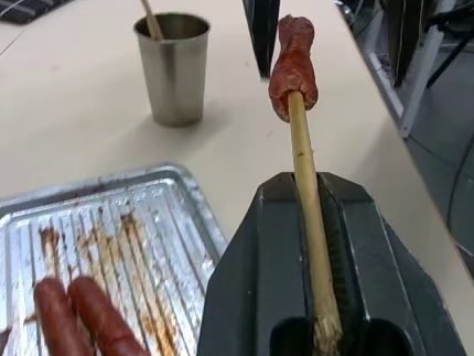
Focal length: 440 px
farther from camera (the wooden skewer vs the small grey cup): small grey cup
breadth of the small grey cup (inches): 2.0
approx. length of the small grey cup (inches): 3.9
